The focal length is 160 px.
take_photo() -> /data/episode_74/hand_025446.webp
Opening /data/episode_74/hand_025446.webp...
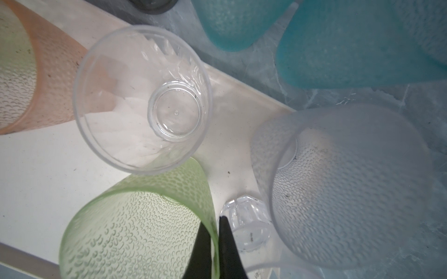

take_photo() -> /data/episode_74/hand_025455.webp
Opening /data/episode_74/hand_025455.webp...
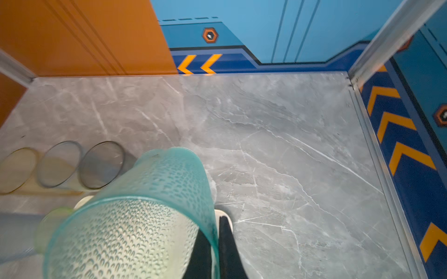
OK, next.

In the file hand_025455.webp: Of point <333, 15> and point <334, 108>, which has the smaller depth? point <333, 15>
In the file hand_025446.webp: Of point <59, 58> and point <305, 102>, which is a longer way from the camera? point <305, 102>
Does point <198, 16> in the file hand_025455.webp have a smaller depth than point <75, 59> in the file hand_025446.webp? nope
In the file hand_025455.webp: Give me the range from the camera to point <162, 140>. approx. 446 millimeters
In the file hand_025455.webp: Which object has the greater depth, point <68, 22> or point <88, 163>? point <68, 22>
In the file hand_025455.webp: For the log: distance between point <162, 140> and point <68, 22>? approx. 409 millimeters
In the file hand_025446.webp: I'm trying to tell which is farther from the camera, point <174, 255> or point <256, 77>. point <256, 77>
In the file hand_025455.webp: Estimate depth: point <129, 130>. approx. 470 millimeters
